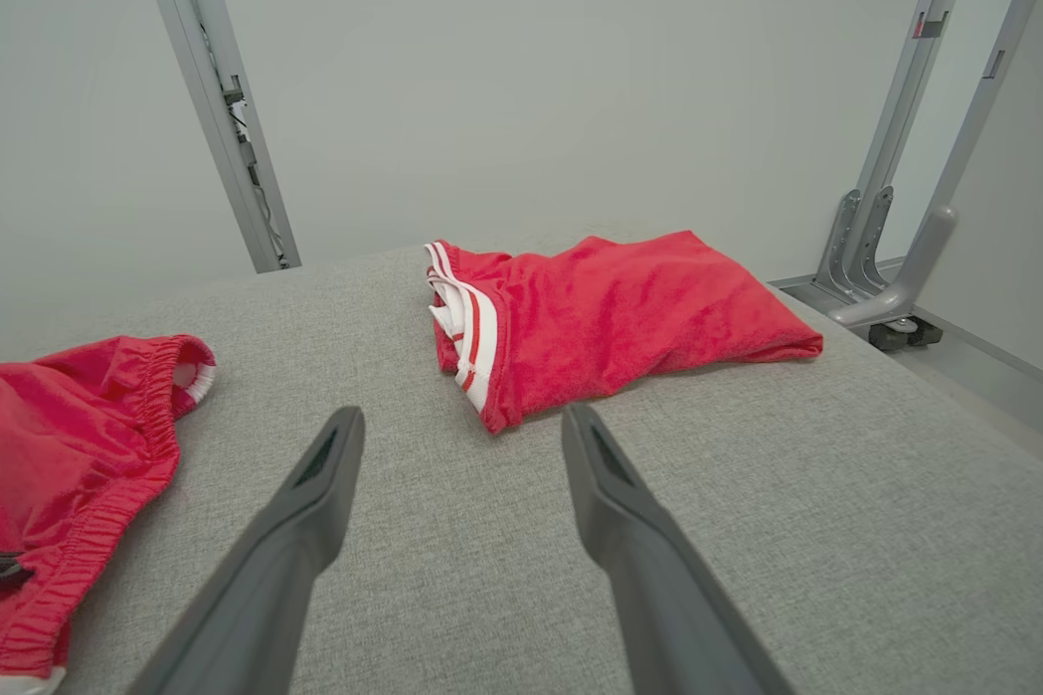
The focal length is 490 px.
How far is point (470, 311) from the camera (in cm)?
25.1
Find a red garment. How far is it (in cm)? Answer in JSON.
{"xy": [582, 320], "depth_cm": 26.2}
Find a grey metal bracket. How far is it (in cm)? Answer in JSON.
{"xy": [887, 305], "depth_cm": 81.3}
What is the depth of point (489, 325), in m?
0.244
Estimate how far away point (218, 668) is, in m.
0.055
